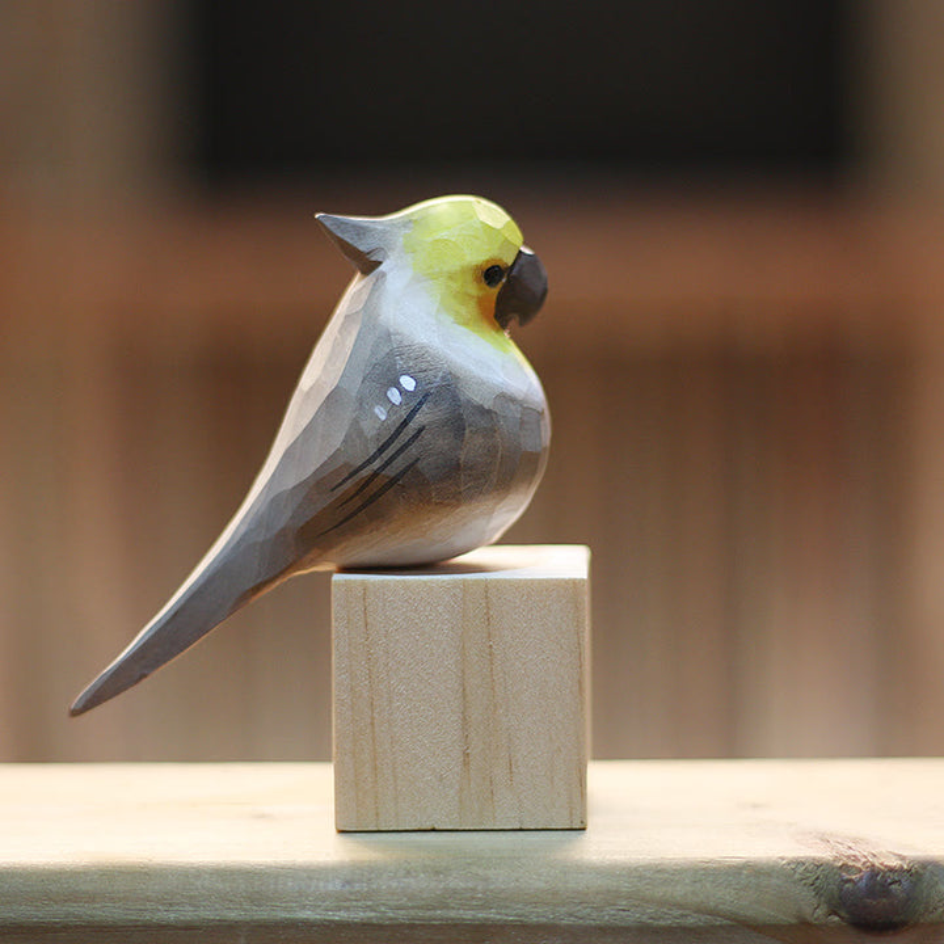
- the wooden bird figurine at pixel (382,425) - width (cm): 4.0
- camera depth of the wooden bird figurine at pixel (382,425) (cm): 29.5
